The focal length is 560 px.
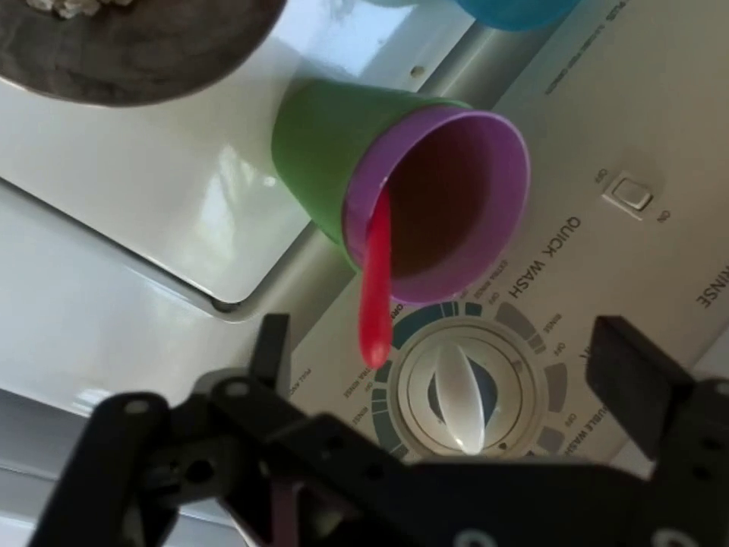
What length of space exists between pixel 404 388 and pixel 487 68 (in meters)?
0.178

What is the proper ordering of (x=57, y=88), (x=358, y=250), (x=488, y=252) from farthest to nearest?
(x=488, y=252), (x=358, y=250), (x=57, y=88)

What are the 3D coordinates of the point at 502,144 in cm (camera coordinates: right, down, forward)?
(5.2, -4.9, 21.6)

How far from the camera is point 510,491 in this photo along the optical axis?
3.55 inches

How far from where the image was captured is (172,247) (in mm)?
267

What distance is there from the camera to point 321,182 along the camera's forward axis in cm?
21.4

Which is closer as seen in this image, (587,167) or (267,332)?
(267,332)

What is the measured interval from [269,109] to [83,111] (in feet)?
0.263

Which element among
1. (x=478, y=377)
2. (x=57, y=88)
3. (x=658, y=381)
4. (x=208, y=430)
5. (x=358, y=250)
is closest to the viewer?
(x=208, y=430)

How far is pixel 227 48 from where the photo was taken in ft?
0.597

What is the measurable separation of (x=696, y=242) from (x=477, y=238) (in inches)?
4.00

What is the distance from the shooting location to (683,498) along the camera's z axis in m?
0.080

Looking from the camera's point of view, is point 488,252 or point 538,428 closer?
point 488,252

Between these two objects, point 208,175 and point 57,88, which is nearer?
point 57,88

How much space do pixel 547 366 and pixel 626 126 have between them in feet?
0.391

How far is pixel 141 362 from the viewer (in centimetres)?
28.4

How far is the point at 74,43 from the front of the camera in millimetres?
175

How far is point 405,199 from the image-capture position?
0.869 feet

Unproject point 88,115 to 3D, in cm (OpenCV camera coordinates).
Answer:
(-11.3, -6.5, 22.1)

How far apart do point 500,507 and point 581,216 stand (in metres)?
0.212

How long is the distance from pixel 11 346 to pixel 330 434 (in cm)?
21.8

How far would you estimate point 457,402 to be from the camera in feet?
0.779

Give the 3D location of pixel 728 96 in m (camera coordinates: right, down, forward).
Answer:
(0.163, -0.079, 0.261)
